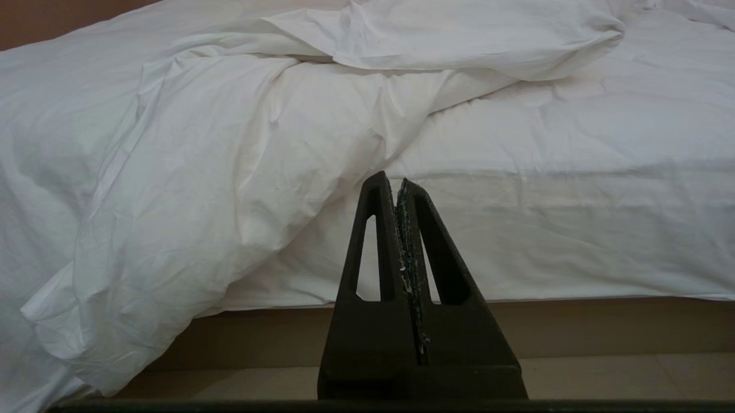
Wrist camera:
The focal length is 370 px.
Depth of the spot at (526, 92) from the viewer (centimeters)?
The spot at (526, 92) sits about 57.6 cm away.
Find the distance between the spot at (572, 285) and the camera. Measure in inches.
Approximately 21.9 in.
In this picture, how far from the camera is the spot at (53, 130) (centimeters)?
I'd estimate 45.7 cm.
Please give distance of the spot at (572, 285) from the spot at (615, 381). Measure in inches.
They're about 14.8 in apart.
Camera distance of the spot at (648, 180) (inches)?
The depth is 18.3 in.
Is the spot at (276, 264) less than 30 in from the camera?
yes
